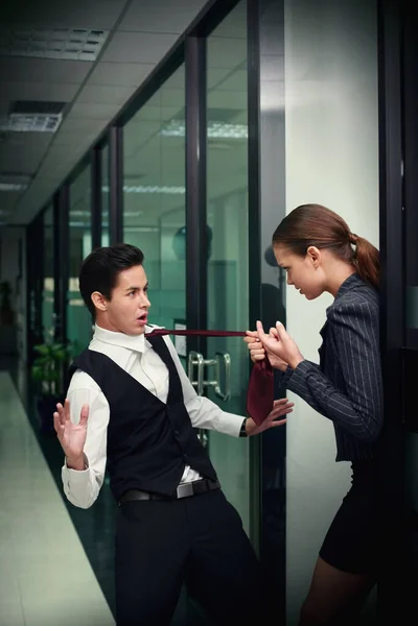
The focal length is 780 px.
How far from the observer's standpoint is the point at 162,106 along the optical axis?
473 centimetres

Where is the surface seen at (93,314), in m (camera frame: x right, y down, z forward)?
(-0.33, 0.00, 2.23)

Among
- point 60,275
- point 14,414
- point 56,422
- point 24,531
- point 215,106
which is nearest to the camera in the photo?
point 56,422

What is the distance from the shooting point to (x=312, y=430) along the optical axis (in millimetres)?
2977

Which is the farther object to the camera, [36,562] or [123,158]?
[123,158]

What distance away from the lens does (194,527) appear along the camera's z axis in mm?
2129

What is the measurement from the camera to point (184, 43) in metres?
4.11

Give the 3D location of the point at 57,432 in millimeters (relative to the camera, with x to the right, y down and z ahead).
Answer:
(-383, 304, 1979)

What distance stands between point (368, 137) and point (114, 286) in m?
1.27

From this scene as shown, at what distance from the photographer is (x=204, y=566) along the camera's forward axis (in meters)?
2.13

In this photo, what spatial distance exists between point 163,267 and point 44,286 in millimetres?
9578

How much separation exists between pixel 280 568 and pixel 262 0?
2171 millimetres

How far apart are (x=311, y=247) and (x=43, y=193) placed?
9644 millimetres

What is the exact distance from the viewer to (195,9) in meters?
3.71

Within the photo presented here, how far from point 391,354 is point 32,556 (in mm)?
2912

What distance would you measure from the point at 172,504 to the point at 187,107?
240 cm

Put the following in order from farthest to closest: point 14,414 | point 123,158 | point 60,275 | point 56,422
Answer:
point 60,275
point 14,414
point 123,158
point 56,422

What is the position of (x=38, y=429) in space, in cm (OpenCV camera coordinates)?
(-184, 125, 838)

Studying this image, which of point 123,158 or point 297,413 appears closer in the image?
point 297,413

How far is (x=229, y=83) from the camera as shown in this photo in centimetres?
356

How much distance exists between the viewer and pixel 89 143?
23.8 ft

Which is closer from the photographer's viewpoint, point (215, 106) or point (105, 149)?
point (215, 106)

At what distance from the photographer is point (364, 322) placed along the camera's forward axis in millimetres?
2045
